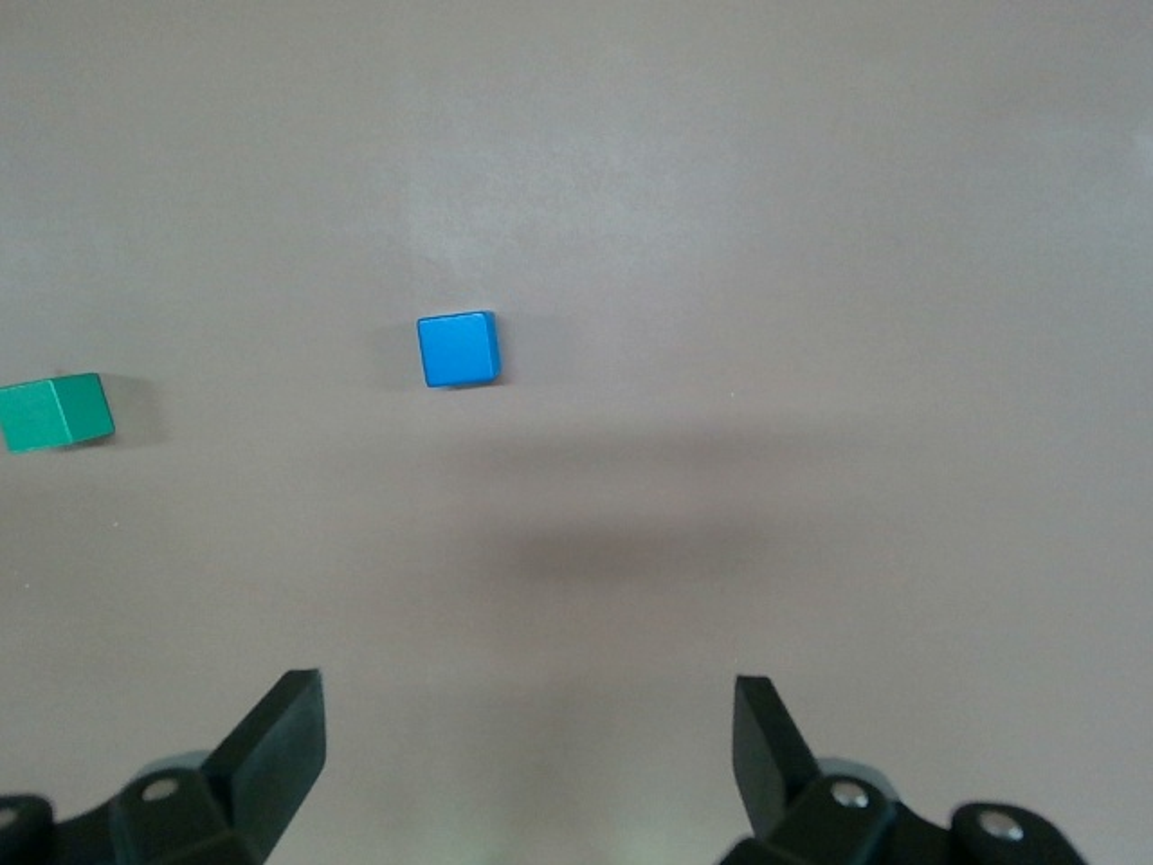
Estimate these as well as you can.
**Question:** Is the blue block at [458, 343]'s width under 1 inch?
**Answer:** no

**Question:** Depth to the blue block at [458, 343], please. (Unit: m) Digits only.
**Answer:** 0.502

